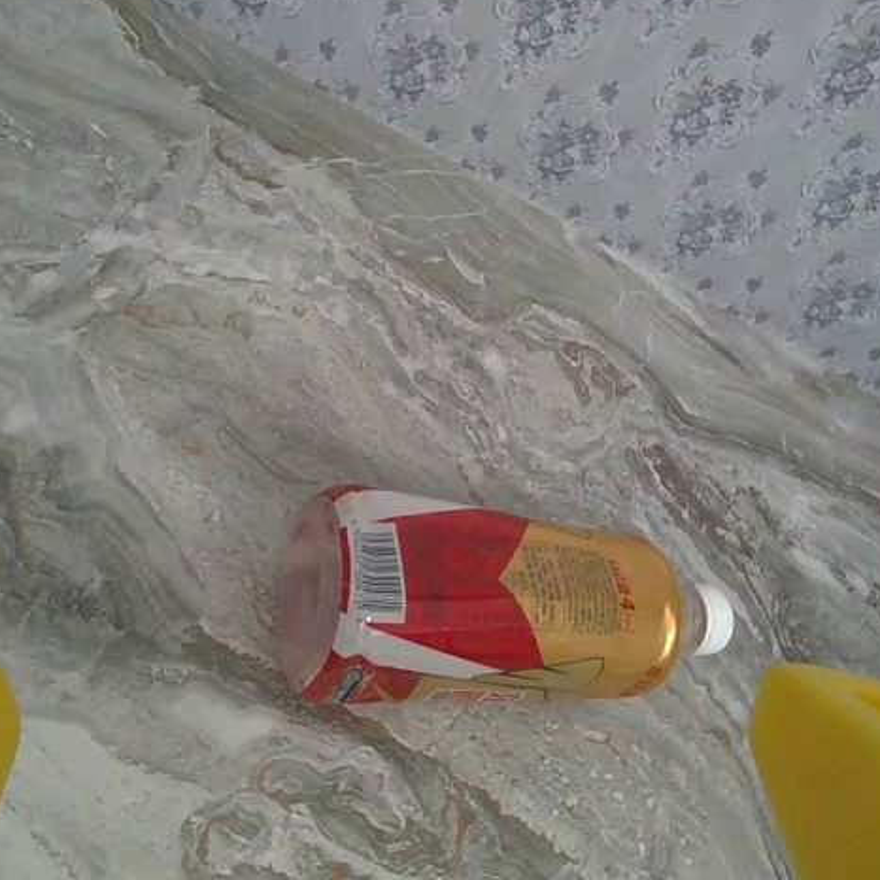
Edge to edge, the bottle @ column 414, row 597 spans seven centimetres.
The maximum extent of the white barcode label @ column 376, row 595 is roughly three centimetres.
